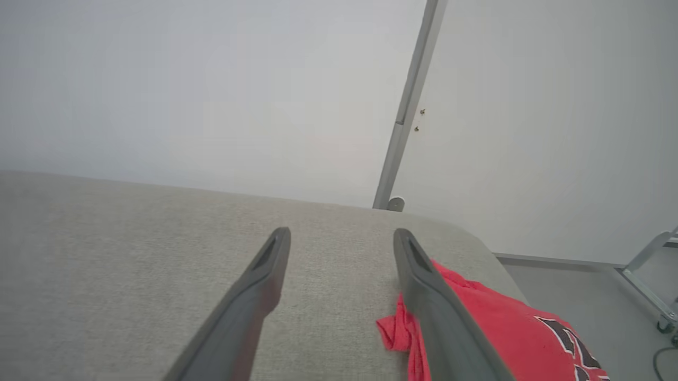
the surface at [192, 107] z distance from camera:
48.0 centimetres
depth of the surface at [332, 166]:
56.1 centimetres
the surface at [267, 174] camera depth:
55.9 centimetres
depth separation the surface at [175, 240] to the surface at [214, 133]:
22.2 centimetres
deeper of the surface at [559, 148] and the surface at [60, 87]:
the surface at [559, 148]
